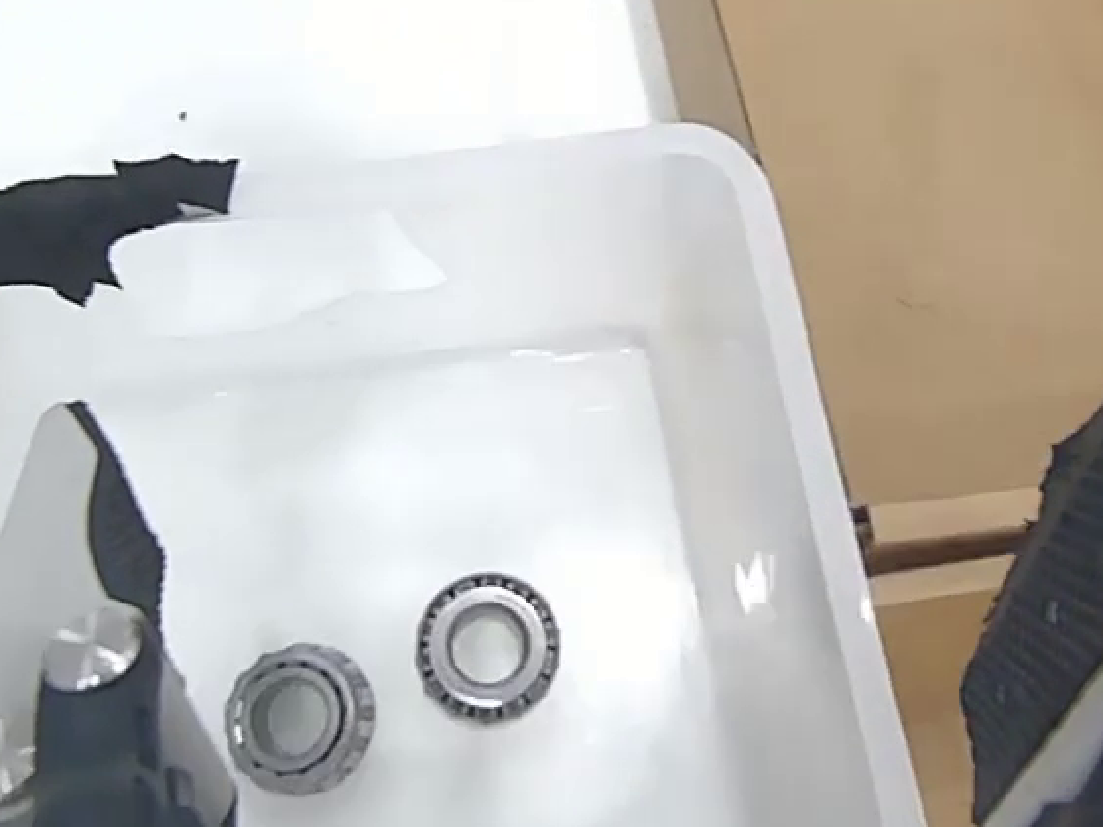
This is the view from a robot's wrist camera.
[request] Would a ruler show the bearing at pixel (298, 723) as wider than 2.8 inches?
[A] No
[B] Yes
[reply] A
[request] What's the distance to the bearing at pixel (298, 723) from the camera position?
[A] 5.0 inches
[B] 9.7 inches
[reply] B
